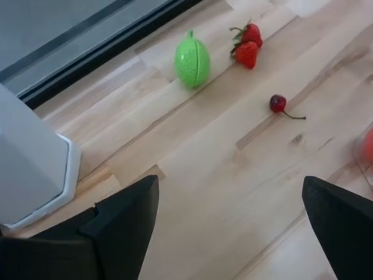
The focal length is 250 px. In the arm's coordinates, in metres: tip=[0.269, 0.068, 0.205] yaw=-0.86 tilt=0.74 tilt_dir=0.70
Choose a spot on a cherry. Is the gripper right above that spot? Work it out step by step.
Cherry: pixel (277, 103)
Where the gripper would land: (216, 224)
Error right in the picture: about 0.080 m
Error up in the picture: about 0.150 m
Picture right, in the arm's axes = (cos(yaw), sin(yaw)) = (cos(-0.86), sin(-0.86)) = (0.652, -0.758)
Picture up, in the arm's axes = (-sin(yaw), cos(yaw)) = (0.758, 0.652)
Move = error right * picture right + error up * picture up = 0.080 * (0.652, -0.758) + 0.150 * (0.758, 0.652) = (0.166, 0.037) m
Goal = tip + move = (0.269, 0.068) + (0.166, 0.037) = (0.435, 0.105) m
Length of the move = sqrt(0.166^2 + 0.037^2) = 0.170 m
Lined up (within 0.02 m)? 0.170 >= 0.02, so no
